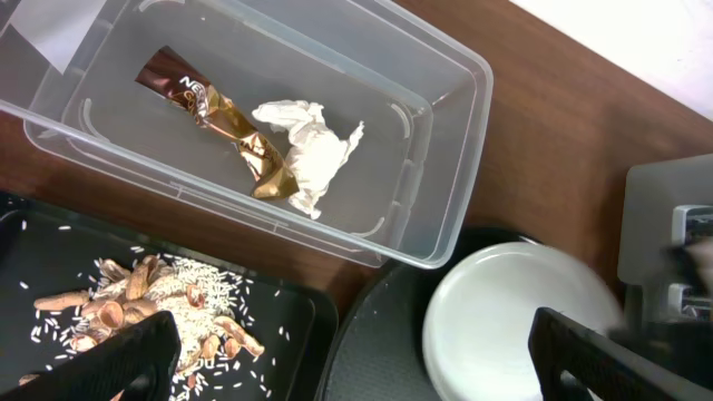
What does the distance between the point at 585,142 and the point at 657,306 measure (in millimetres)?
220

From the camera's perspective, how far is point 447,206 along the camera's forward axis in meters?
0.29

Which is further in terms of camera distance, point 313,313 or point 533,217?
point 533,217

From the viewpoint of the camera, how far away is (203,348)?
0.29 metres

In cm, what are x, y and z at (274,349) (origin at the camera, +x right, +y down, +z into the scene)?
(-7.2, 12.8, 31.3)

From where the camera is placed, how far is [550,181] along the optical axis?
18.01 inches

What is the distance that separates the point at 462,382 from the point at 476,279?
106 mm

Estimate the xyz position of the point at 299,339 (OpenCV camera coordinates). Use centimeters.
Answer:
(-5.2, 12.3, 32.1)

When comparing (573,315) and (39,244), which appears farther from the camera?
(573,315)

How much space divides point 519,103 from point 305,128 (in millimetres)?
298

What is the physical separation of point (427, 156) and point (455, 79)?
0.257 feet

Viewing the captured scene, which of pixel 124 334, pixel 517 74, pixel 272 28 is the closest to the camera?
pixel 124 334

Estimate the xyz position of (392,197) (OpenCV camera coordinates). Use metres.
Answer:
(0.036, -0.004, 0.372)

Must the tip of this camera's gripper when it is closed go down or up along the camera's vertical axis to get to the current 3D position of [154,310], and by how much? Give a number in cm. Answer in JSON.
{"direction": "down", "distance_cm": 5.0}

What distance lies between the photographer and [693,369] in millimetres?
241

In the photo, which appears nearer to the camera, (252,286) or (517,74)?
(252,286)

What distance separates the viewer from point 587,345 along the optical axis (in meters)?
0.07

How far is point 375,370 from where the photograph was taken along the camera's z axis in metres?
0.34

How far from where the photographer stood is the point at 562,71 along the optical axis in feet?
1.61

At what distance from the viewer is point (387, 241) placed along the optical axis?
35.8 cm

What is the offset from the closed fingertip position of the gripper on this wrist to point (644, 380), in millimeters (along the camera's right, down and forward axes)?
(49, -4, -36)

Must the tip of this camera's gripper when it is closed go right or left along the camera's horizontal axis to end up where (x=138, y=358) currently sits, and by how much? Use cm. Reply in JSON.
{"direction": "left", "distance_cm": 4.7}

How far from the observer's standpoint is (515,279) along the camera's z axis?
0.41m

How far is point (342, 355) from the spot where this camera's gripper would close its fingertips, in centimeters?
26.2

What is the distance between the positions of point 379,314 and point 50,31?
0.34 meters

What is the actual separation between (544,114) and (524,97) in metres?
0.04

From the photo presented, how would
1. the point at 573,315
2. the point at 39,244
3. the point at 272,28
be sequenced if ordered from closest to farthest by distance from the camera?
the point at 39,244, the point at 272,28, the point at 573,315
